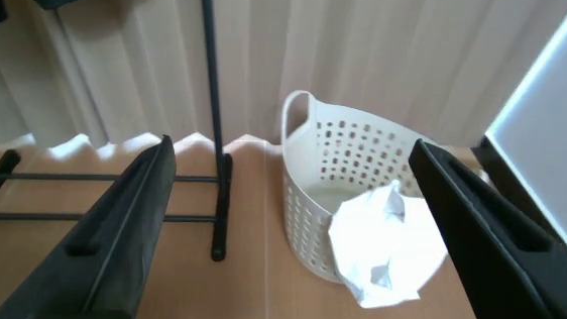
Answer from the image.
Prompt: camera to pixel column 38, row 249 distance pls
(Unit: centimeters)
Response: 89.8 cm

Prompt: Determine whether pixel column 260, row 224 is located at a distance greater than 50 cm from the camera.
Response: yep

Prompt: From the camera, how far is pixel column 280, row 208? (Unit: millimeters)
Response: 1074 mm

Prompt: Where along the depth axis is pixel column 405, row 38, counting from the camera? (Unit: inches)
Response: 39.3 in

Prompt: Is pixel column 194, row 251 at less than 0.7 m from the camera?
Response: nope

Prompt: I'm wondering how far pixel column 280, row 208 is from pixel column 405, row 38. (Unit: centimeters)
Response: 64.1 cm

